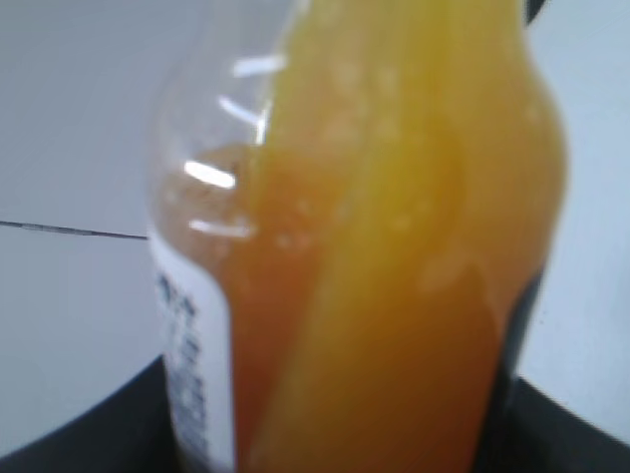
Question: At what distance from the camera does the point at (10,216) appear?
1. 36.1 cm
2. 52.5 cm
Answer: 1.

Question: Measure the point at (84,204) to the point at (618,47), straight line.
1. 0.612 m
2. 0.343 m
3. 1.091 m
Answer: 2.

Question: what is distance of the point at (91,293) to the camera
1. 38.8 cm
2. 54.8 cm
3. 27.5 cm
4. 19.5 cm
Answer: 1.

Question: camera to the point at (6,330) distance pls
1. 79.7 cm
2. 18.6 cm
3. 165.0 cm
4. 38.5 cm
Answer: 4.

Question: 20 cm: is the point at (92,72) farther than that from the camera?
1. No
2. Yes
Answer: 2.

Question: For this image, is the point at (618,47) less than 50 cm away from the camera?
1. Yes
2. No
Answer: 1.

